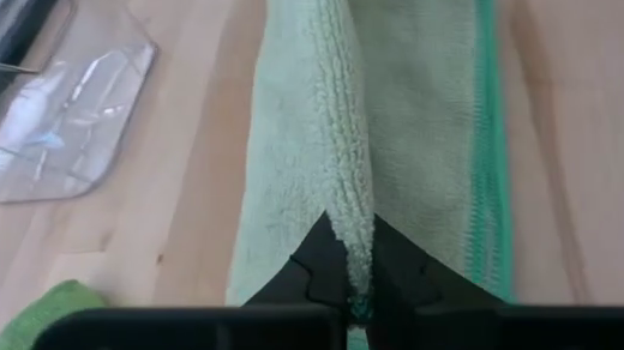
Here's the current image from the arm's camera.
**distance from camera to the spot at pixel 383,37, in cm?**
approximately 20.5 centimeters

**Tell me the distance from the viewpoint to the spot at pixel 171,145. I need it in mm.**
approximately 252 millimeters

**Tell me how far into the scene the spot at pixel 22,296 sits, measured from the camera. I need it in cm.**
approximately 25.0 centimeters

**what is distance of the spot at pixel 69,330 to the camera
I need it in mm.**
approximately 36 millimeters

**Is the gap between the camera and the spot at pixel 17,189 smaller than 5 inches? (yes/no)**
no

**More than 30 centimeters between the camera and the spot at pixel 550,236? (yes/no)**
no

